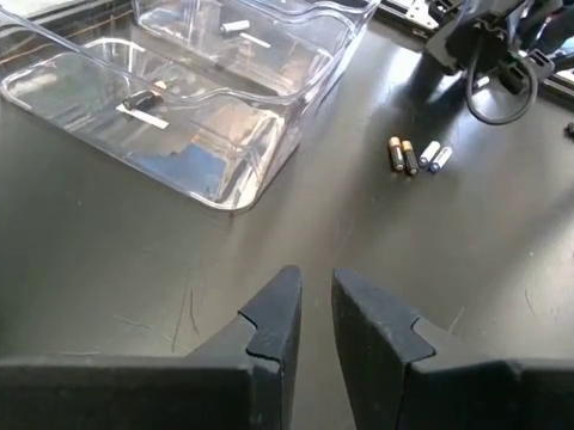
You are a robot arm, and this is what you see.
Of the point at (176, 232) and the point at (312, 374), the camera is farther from the point at (176, 232).
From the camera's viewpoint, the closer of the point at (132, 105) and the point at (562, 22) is the point at (132, 105).
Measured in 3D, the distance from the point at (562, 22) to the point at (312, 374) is 22.3 in.
